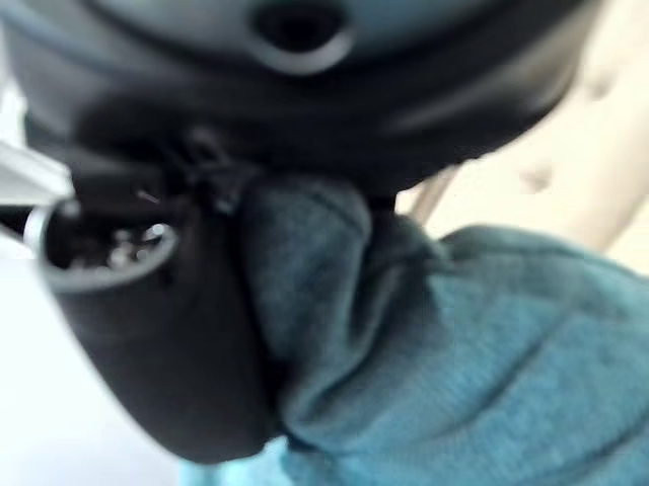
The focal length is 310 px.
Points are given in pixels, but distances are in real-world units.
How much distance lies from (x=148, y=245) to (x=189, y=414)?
47 mm

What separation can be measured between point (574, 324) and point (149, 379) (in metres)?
0.104

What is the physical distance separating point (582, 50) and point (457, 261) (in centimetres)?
5.0

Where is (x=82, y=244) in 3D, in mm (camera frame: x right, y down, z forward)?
(-47, -2, 60)

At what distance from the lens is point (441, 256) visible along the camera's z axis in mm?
83

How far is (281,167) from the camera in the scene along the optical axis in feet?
0.224

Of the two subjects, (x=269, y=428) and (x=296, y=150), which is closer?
(x=296, y=150)

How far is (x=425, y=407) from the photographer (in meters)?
0.076

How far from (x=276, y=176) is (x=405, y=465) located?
8.4 cm

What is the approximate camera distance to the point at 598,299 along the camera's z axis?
0.262 ft

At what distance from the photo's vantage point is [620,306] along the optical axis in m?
0.080

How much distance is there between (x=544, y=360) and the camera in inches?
2.97

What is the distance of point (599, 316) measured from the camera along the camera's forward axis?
3.08 inches

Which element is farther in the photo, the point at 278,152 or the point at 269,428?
the point at 269,428

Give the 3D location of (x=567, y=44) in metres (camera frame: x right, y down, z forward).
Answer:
(0.043, -0.037, 0.054)

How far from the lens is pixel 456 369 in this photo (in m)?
0.075

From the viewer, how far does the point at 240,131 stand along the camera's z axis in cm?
6.1

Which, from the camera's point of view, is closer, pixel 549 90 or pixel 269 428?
pixel 549 90

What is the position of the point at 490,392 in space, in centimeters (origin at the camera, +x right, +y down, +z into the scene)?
(4.1, 3.4, 7.6)

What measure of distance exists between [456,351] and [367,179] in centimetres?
4.7

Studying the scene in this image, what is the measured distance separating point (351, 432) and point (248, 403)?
0.028 metres
